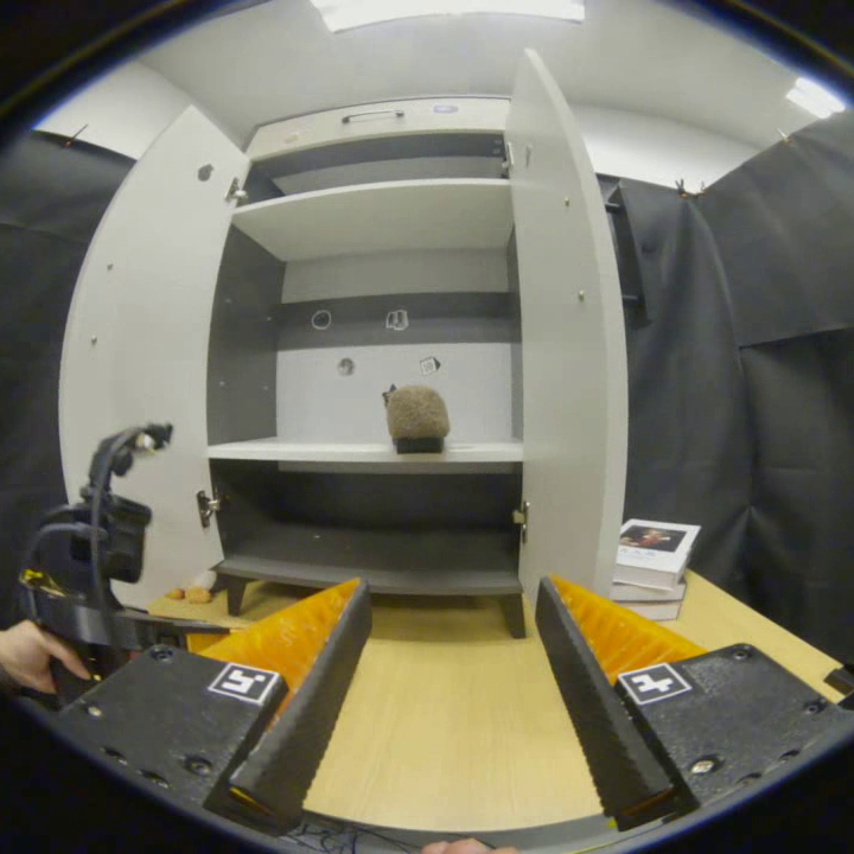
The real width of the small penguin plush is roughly 3 inches.
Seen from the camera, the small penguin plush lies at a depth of 16 inches.
